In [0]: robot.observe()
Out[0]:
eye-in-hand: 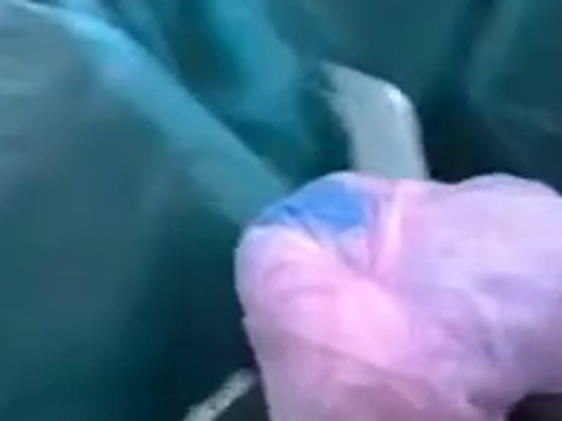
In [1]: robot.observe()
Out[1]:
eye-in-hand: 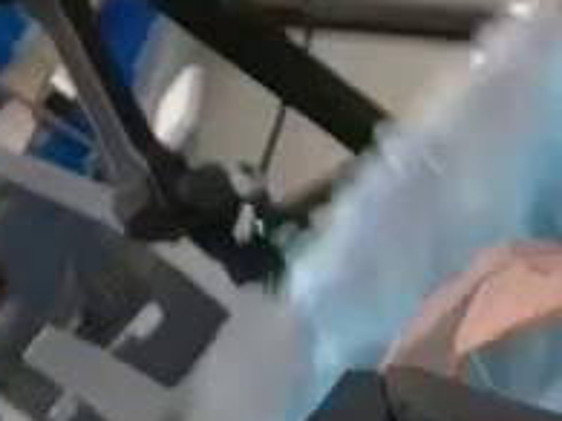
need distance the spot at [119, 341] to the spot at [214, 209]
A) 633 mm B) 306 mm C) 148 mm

A) 633 mm

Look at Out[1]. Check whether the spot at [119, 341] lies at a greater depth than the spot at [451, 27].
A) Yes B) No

A) Yes

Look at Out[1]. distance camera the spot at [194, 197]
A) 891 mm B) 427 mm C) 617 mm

A) 891 mm

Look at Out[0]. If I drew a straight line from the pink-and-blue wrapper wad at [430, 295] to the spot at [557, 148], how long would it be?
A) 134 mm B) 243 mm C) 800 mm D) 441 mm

A) 134 mm

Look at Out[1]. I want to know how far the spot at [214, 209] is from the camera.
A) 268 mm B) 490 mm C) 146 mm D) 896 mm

D) 896 mm

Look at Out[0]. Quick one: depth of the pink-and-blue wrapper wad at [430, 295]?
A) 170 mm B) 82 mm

B) 82 mm

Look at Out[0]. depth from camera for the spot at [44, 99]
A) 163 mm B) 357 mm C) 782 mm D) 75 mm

A) 163 mm

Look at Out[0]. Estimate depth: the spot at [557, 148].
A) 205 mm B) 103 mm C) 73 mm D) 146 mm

A) 205 mm

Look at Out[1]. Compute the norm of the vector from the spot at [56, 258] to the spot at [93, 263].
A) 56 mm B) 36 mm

A) 56 mm

